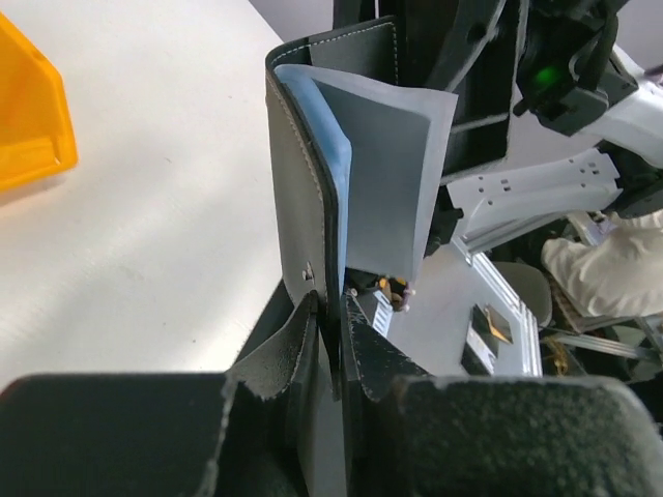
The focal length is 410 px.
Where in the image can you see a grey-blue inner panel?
(388, 176)

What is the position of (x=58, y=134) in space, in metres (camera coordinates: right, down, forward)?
(-0.191, -0.084, 0.280)

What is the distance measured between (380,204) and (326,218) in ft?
0.18

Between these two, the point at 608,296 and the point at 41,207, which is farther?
the point at 608,296

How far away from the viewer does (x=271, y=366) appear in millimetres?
82

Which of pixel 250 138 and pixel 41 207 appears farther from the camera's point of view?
pixel 250 138

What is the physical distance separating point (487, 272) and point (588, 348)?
7.940ft

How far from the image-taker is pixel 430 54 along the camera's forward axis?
0.19m

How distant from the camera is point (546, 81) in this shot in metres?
0.29

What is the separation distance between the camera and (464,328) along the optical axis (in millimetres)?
699

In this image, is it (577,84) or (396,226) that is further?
(577,84)

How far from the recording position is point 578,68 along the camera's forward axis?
27.6 cm

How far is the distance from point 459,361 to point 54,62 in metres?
0.63

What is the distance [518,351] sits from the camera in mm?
825

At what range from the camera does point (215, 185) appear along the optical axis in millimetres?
431

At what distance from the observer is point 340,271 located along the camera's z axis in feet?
0.39

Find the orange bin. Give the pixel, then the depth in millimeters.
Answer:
(31, 114), 279 millimeters

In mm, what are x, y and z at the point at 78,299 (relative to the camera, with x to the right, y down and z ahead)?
(-184, 32, 290)

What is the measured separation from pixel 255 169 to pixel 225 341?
8.60 inches
